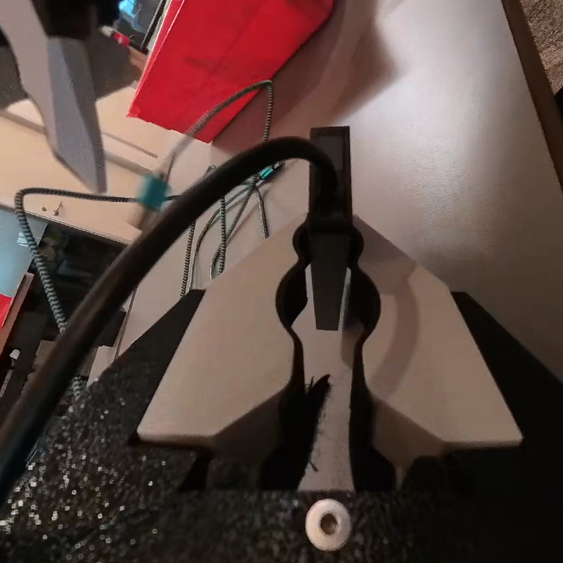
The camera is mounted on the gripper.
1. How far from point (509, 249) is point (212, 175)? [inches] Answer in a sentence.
Point (212, 175) and point (509, 249) sit about 4.1 inches from each other.
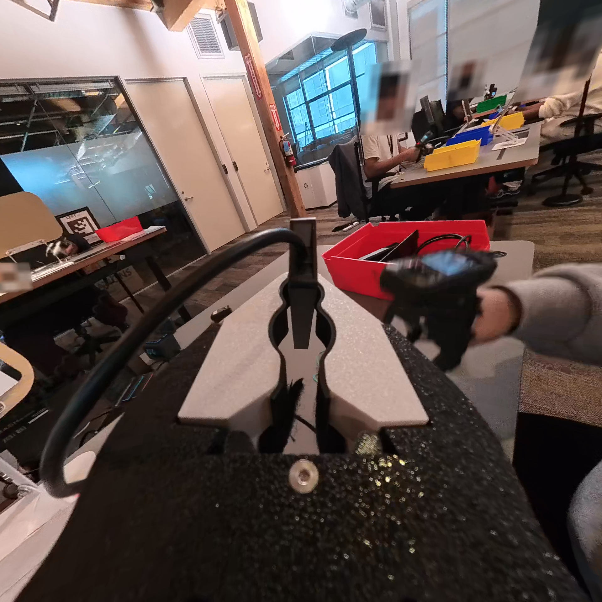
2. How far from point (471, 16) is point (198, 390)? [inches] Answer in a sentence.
Point (198, 390) and point (471, 16) sit about 311.8 inches from each other.
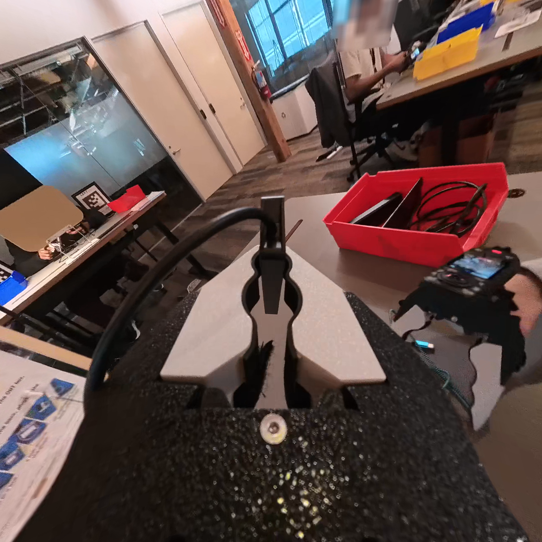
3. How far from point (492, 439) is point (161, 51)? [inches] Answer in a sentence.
Point (161, 51) and point (492, 439) sit about 202.0 inches from each other.
